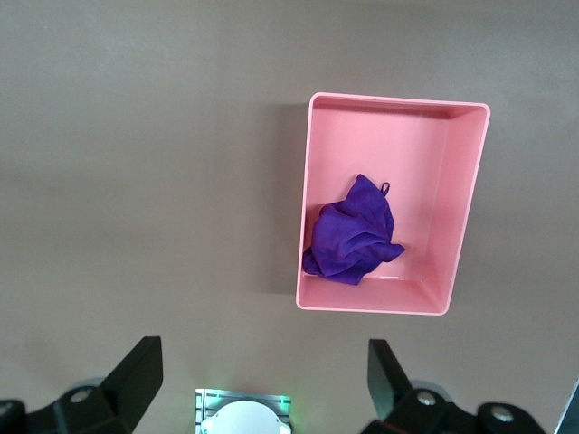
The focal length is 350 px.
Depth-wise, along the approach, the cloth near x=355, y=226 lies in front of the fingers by 0.39 meters.
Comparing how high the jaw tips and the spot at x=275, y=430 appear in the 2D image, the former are higher.
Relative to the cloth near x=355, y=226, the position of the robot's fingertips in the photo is lower.
